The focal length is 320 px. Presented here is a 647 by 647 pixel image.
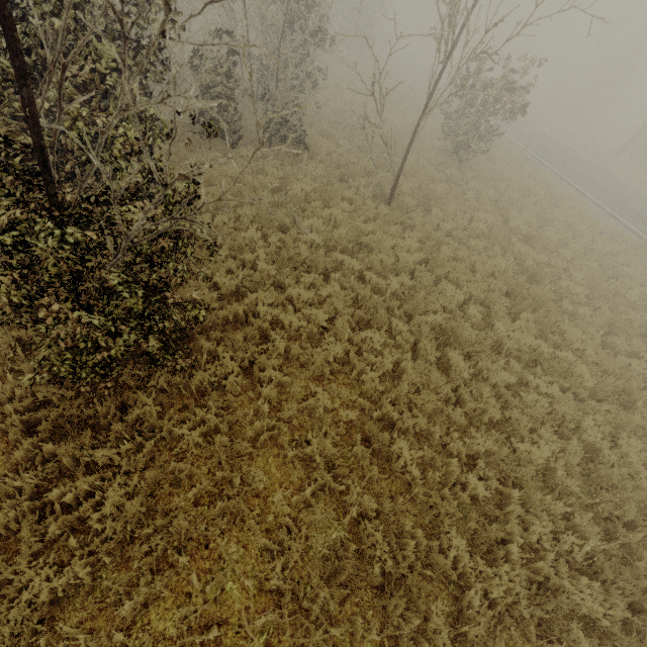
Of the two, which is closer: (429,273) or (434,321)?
(434,321)

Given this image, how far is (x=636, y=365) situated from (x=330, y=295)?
7.66 metres

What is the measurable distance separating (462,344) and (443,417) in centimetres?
185

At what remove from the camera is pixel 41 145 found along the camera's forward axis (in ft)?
8.96

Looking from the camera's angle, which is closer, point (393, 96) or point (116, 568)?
point (116, 568)

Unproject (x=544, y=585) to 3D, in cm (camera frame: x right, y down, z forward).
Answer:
(314, 373, 460)

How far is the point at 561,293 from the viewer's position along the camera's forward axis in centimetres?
976

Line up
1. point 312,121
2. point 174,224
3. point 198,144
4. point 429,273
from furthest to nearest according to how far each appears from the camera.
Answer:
1. point 312,121
2. point 198,144
3. point 429,273
4. point 174,224

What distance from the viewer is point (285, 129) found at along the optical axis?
1198 centimetres

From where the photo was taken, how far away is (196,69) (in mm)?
9969

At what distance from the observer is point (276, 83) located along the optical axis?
37.3ft

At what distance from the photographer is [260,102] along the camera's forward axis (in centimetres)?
1559

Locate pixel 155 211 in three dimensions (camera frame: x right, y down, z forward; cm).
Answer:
(-206, -137, 397)

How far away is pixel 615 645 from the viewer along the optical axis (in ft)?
13.8

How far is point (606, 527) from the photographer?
5.32 meters

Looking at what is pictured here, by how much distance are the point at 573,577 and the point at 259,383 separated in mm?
5444

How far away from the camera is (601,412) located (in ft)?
22.3

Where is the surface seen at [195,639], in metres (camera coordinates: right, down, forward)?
(-1.30, 3.22, 3.30)

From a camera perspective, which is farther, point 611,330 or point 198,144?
point 198,144

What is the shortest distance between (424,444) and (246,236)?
6066mm

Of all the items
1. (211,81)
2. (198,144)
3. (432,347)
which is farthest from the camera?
(198,144)
